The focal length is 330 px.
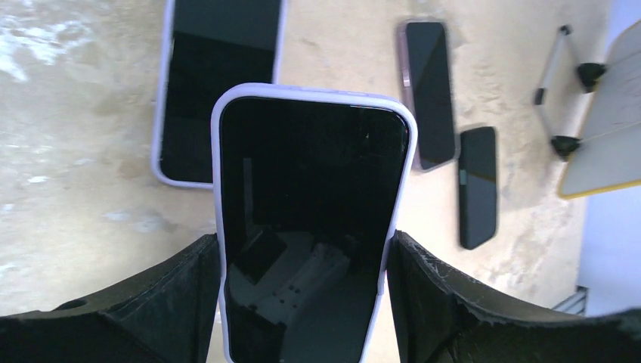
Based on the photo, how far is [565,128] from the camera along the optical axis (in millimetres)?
566

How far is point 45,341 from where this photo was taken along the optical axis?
0.05 meters

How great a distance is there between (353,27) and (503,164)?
30.7 cm

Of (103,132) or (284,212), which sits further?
(103,132)

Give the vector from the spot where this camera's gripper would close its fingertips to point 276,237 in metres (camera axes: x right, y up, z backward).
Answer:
(-0.012, 0.003, 0.016)

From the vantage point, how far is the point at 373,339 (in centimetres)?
34.2

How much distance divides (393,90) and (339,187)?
220 mm

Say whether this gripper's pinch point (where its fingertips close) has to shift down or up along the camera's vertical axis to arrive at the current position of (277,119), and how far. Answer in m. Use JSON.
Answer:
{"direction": "up", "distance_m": 0.047}

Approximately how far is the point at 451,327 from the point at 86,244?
0.20 meters

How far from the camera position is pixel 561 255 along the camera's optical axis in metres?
0.63

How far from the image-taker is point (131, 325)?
0.230ft

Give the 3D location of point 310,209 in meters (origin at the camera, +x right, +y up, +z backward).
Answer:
(-0.006, -0.010, -0.129)

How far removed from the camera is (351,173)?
124mm

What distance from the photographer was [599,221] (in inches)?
26.93

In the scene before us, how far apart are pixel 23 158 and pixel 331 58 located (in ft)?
0.70

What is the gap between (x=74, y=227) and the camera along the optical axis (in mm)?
184

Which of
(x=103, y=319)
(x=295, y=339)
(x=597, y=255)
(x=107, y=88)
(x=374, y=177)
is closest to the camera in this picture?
(x=103, y=319)

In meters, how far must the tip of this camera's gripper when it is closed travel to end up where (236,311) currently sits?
0.05

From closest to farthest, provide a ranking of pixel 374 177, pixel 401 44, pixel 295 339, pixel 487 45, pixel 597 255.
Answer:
pixel 374 177
pixel 295 339
pixel 401 44
pixel 487 45
pixel 597 255

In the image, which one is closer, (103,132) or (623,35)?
(103,132)

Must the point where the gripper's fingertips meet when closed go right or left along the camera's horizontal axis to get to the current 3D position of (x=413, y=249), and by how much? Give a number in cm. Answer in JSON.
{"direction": "right", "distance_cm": 3.9}

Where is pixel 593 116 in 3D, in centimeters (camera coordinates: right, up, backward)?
(44.7, 11.4, -53.5)

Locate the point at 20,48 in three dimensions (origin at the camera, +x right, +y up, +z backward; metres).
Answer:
(-0.154, 0.069, -0.163)

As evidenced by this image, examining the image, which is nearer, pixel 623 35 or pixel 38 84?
pixel 38 84

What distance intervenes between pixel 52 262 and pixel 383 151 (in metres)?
0.19

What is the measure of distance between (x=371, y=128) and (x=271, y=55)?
14.2cm

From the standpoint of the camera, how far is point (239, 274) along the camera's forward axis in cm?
13.9
